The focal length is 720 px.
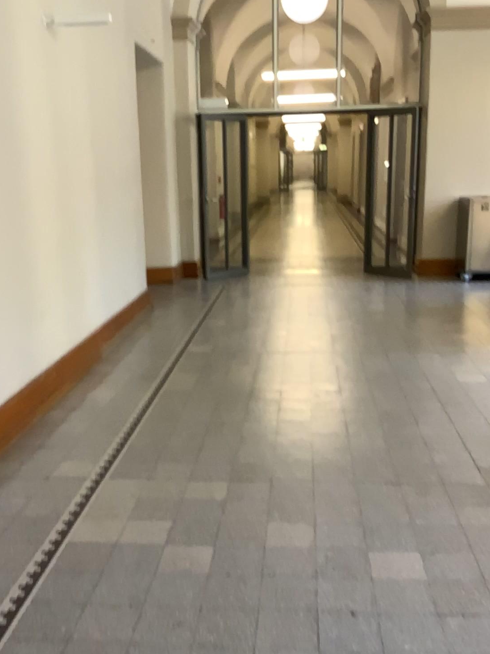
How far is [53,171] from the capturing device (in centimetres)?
475

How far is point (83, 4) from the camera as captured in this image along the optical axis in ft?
16.1

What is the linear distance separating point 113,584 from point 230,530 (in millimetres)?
565

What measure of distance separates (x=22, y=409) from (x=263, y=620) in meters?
2.37

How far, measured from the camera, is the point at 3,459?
12.4 feet

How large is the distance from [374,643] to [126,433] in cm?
219

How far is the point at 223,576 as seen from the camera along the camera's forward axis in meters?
2.66

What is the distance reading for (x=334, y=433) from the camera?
160 inches

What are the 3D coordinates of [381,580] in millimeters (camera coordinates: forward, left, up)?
(2618, -494, -917)

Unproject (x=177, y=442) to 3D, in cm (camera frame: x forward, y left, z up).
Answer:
(397, 37, -64)

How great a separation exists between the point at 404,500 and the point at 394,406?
1.28 meters

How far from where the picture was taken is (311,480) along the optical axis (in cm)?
346

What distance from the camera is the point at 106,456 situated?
12.5ft

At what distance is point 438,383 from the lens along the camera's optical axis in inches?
192

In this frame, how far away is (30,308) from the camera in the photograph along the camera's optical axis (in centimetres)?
438

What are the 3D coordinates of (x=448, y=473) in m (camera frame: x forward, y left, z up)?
(3.49, -0.98, -0.71)
